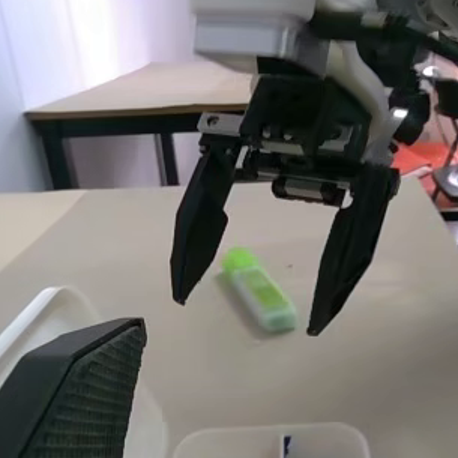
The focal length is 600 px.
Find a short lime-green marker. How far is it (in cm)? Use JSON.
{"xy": [257, 284], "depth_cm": 43.4}
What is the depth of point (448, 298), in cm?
42.5
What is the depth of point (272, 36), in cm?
17.9
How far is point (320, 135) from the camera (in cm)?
23.9
